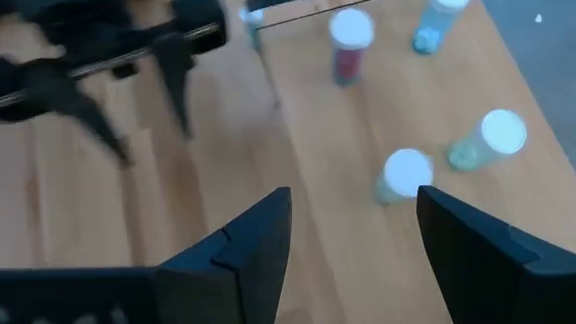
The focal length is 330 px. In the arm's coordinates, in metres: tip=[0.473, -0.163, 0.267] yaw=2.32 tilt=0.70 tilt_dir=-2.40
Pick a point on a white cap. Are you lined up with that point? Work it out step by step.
White cap: at (349, 23)
Going straight down, the gripper lands at: (343, 230)
Offset right in the picture ≈ 0.003 m
Offset up in the picture ≈ 0.118 m
Picture right, in the arm's axes = (cos(yaw), sin(yaw)) = (cos(2.32), sin(2.32)) = (-0.681, 0.732)
Picture up, in the arm's axes = (-sin(yaw), cos(yaw)) = (-0.732, -0.681)
Move = offset right × picture right + offset up × picture up = 0.003 × (-0.681, 0.732) + 0.118 × (-0.732, -0.681) = (-0.088, -0.078) m
Goal = tip + move = (0.473, -0.163) + (-0.088, -0.078) = (0.385, -0.241) m
Distance to move = √((-0.088)² + (-0.078)²) = 0.118 m
Lined up (within 0.02 m)? 0.118 ≥ 0.02, so no
